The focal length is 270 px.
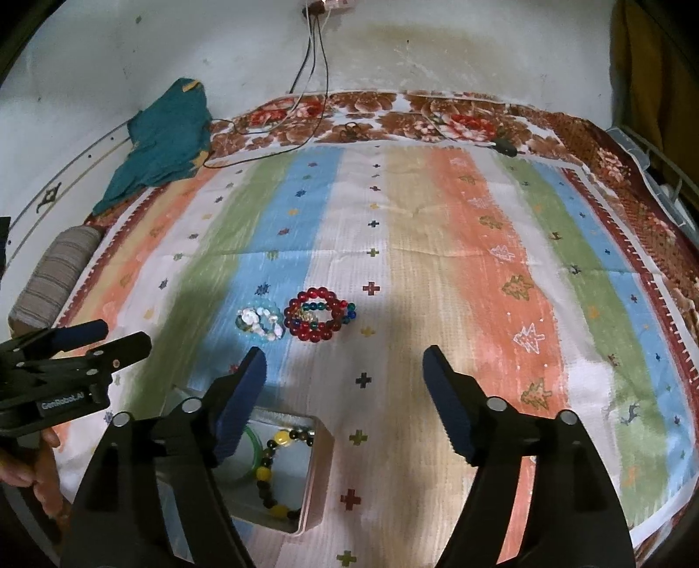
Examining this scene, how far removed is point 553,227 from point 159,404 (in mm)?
650

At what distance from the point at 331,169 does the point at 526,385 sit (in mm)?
512

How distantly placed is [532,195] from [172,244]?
0.717m

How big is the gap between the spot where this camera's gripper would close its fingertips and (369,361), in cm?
13.7

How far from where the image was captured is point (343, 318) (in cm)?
29.6

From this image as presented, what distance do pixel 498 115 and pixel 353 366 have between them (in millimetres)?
873

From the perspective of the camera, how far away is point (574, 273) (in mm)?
305

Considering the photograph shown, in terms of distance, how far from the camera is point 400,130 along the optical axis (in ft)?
2.104

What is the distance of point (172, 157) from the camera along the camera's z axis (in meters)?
0.650

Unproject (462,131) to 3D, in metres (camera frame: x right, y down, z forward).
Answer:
(0.323, -0.436, 0.622)

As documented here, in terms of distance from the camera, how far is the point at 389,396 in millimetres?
233

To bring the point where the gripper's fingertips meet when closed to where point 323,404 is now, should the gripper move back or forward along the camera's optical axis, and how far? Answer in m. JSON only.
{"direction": "forward", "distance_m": 0.107}

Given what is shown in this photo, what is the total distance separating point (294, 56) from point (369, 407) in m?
1.025

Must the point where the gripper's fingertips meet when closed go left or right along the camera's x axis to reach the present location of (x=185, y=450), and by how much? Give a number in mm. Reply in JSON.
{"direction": "left", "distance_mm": 46}

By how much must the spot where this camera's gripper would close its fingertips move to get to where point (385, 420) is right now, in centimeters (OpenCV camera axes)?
(3.1, 8.5, 8.8)

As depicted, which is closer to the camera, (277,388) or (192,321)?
(277,388)

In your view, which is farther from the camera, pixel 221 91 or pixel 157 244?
pixel 221 91

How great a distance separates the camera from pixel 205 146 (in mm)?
720

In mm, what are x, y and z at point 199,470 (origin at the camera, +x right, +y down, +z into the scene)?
(-38, 47, 48)

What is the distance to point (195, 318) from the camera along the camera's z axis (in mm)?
314

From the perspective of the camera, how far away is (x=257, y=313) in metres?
0.315

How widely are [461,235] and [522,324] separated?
15.7cm

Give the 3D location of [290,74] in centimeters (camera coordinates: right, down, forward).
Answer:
(-20.6, -74.7, 72.1)

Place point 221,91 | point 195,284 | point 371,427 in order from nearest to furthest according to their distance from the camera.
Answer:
point 371,427 < point 195,284 < point 221,91

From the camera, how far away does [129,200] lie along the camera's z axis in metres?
0.616

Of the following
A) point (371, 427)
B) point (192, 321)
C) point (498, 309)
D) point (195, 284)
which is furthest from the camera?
point (195, 284)
